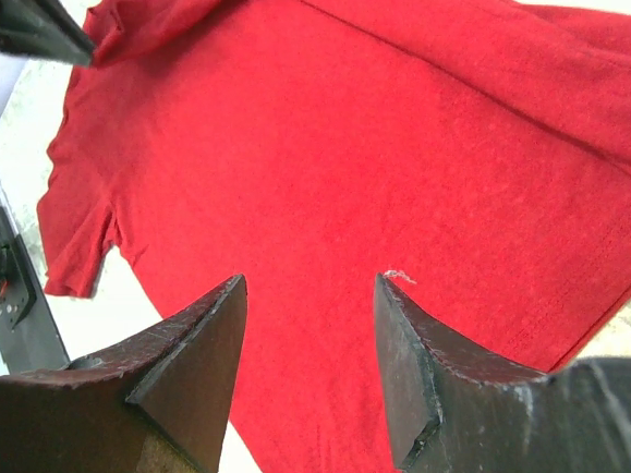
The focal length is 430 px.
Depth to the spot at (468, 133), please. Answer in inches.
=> 10.8 in
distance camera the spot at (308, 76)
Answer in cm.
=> 35.4 cm
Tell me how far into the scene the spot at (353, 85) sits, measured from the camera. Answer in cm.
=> 32.8 cm
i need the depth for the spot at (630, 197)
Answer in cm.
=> 22.3 cm
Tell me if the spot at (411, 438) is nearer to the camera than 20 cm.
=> yes
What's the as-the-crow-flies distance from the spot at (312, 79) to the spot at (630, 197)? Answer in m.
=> 0.240 m
